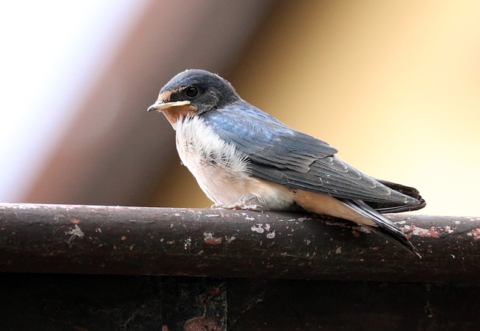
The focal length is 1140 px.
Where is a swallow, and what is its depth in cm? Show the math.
Pixel: (271, 160)
Edges: (154, 103), (420, 257)
Apparent size = √((420 - 154)² + (257 - 103)²) = 307 px
Actual size ≈ 13.2 cm
Distance = focal length · actual size / apparent size = 1140 · 13.2 / 307 = 49.0 cm
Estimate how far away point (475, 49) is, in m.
0.718
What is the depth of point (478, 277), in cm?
43.0
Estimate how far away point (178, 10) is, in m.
0.544
